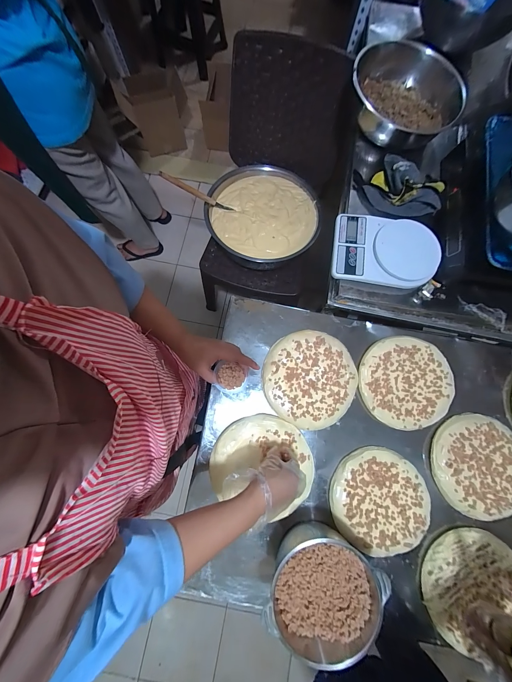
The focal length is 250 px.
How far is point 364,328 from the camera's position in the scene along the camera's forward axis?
582 millimetres

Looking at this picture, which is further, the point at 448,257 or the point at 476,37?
the point at 476,37

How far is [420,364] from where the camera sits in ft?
1.801

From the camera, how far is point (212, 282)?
0.941 m

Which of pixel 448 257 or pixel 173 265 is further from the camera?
pixel 173 265

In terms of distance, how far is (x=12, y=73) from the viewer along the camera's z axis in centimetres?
52.7

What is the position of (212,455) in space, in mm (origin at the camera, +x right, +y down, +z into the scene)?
(-86, 230, 501)

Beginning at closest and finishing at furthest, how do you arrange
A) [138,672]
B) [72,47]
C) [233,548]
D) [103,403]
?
[103,403] → [233,548] → [72,47] → [138,672]

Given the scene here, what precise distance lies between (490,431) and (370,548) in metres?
0.348

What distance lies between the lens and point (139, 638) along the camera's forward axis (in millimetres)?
1113

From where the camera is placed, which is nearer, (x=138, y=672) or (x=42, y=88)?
(x=42, y=88)

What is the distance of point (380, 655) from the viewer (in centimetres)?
68.7

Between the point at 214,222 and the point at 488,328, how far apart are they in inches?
31.27

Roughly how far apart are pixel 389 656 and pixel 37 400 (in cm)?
110.0

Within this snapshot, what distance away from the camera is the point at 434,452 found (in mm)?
519

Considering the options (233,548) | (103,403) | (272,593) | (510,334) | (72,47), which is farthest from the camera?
(72,47)

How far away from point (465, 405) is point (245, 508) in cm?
52.3

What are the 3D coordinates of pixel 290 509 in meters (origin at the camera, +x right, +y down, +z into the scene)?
(0.067, 0.331, 0.490)

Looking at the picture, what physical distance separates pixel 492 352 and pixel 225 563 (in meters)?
0.741

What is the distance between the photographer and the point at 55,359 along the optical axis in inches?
7.56

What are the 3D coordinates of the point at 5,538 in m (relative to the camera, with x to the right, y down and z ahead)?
(-0.153, 0.121, 0.152)

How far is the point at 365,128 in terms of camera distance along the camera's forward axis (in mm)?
585

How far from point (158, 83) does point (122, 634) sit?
2023 millimetres
